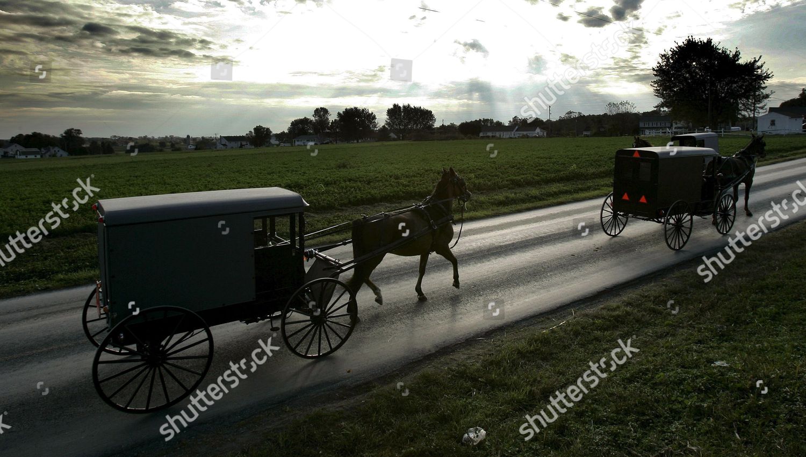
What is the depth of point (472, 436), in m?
5.113
